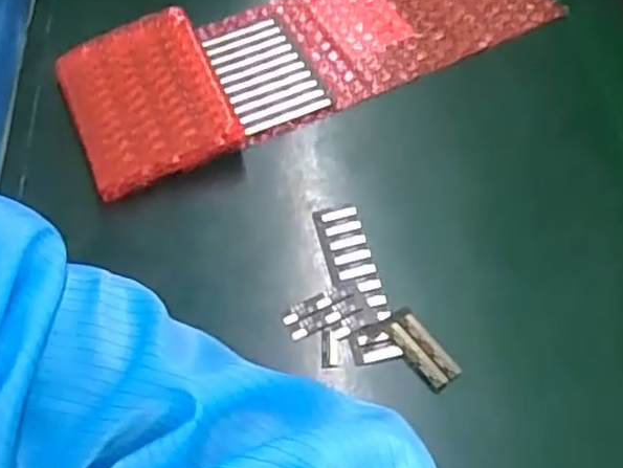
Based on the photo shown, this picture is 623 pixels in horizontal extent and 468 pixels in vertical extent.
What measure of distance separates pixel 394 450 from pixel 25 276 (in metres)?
0.164

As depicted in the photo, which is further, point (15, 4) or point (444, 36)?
point (15, 4)

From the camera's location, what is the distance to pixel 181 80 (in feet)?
1.462

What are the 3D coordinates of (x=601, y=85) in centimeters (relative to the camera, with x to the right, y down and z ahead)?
(19.5, -10.0, 49.0)

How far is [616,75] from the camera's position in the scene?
48.8 cm

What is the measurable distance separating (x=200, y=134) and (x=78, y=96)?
9.8cm

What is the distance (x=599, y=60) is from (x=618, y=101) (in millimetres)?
39

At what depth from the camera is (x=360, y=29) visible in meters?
0.494

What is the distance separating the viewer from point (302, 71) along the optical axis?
47.0 centimetres

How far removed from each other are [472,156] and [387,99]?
0.217ft

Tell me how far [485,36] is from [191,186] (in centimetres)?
22.6

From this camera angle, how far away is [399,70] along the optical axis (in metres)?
0.475

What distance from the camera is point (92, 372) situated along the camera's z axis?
0.279 metres

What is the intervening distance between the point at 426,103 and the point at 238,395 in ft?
0.903

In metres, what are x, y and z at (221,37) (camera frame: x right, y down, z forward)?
(-0.064, -0.139, 0.498)

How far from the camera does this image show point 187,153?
16.38 inches

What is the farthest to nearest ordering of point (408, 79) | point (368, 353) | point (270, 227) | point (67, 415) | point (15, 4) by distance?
point (15, 4), point (408, 79), point (270, 227), point (368, 353), point (67, 415)

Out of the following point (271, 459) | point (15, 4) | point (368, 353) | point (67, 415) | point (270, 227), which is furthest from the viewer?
point (15, 4)

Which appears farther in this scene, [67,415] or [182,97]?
[182,97]

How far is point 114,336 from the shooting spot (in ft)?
0.931

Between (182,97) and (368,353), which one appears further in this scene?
(182,97)

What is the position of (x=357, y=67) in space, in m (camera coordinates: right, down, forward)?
(0.030, -0.112, 0.480)

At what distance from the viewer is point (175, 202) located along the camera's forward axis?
424 mm
